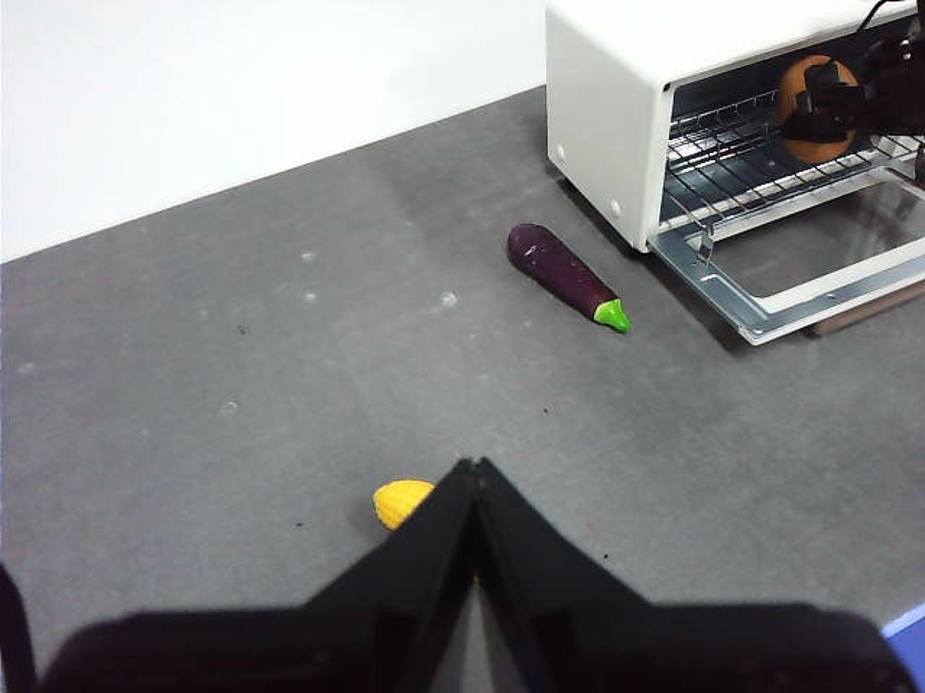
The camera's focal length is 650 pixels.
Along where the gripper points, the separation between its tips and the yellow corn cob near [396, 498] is 12 in.
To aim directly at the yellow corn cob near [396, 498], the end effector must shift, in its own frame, down.
